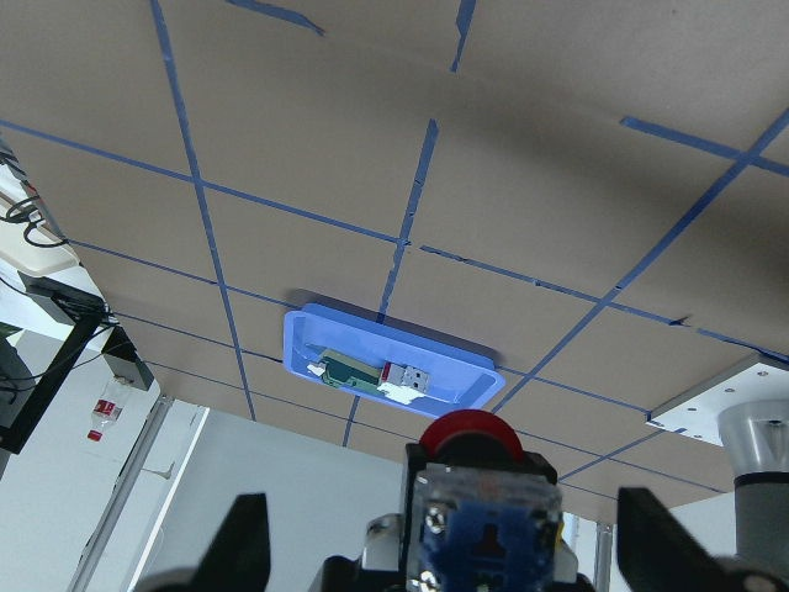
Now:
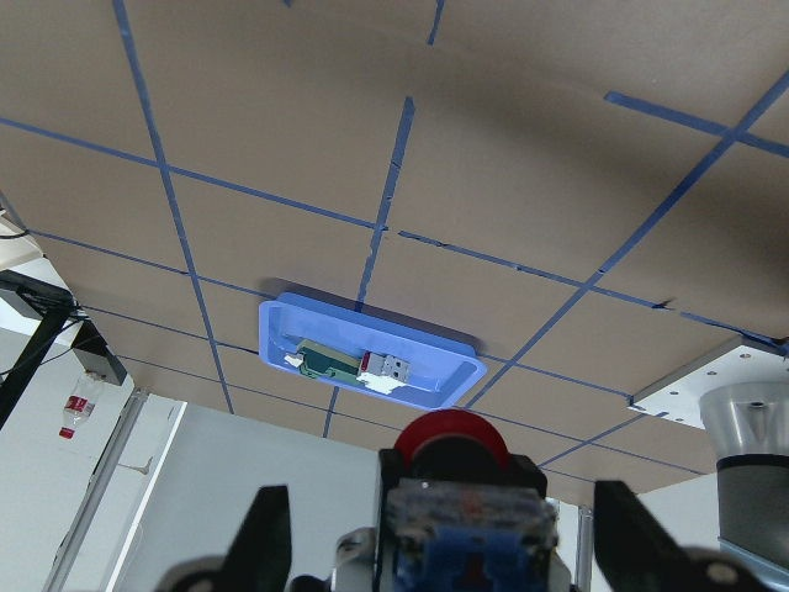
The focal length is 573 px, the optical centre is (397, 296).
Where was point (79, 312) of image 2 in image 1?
[110, 319]
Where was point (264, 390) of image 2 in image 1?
[286, 398]
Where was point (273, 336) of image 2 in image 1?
[296, 345]
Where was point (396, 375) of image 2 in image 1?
[416, 386]
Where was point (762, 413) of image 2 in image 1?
[780, 431]
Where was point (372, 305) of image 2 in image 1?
[394, 316]
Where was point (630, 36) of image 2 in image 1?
[644, 65]
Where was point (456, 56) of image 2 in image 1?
[478, 82]
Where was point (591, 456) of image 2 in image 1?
[609, 472]
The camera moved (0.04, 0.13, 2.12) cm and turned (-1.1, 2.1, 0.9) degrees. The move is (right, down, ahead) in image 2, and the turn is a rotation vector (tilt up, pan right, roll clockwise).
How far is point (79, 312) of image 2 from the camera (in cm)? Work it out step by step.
Same point in image 1: (110, 319)
Lens distortion: small
Without the rotation = (110, 319) rotated by (1.1, -2.1, -0.9) degrees = (84, 313)
Disparity in x = 84 - 79 = 5 px, too small to triangulate
Estimated depth ≈ 122.0 cm
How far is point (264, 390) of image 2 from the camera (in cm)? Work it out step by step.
Same point in image 1: (286, 398)
Lens distortion: small
Without the rotation = (286, 398) rotated by (1.1, -2.1, -0.9) degrees = (266, 389)
Disparity in x = 266 - 264 = 2 px, too small to triangulate
Estimated depth ≈ 121.6 cm
